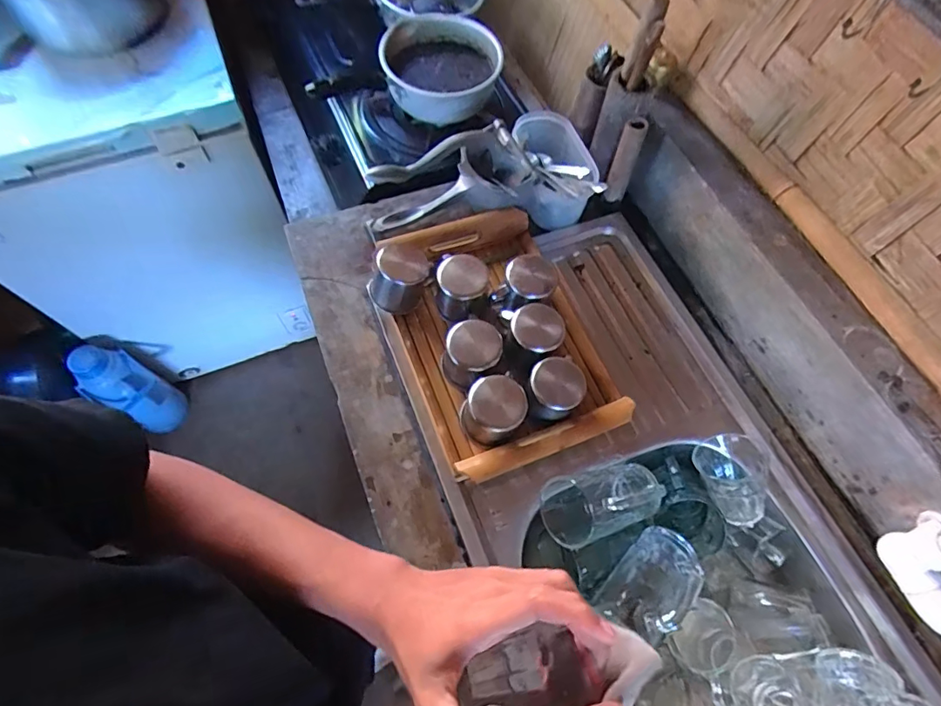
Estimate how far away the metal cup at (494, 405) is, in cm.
57.4
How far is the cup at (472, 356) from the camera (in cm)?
59.8
